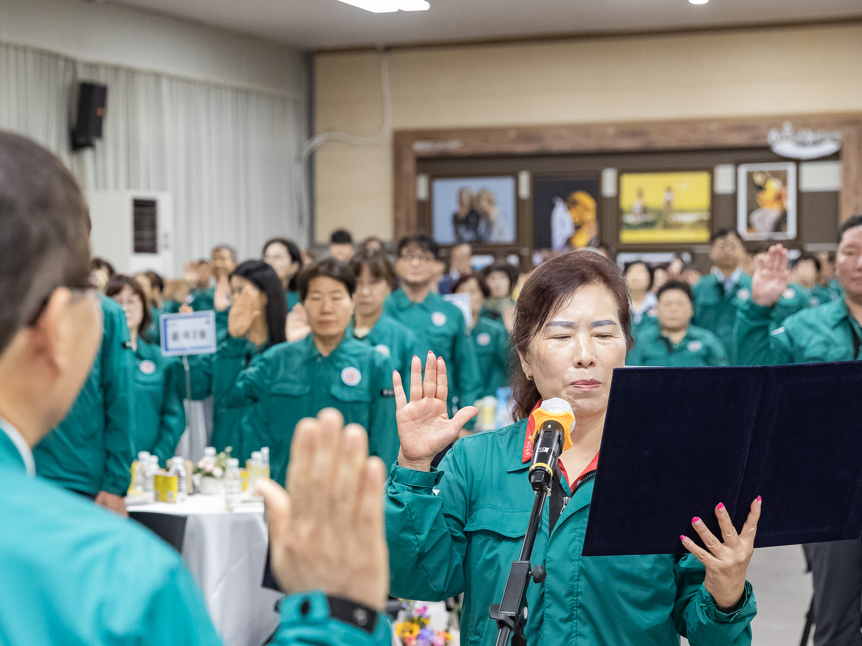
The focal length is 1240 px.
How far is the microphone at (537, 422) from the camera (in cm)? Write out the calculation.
Opposite edges: (554, 397), (543, 479)
Real span across the view ~ 12.4 cm
Span in the image = sqrt((554 - 543)**2 + (479 - 397)**2) = 83 px
Distance from the camera = focal length * real span / span in the image = 1240 * 12.4 / 83 = 185.3 cm
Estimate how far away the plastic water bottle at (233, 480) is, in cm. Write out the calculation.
Opposite edges: (231, 457), (232, 510)
Real span across the view ~ 21.5 cm
Span in the image = sqrt((232 - 231)**2 + (510 - 457)**2) = 53 px
Distance from the camera = focal length * real span / span in the image = 1240 * 21.5 / 53 = 503.0 cm
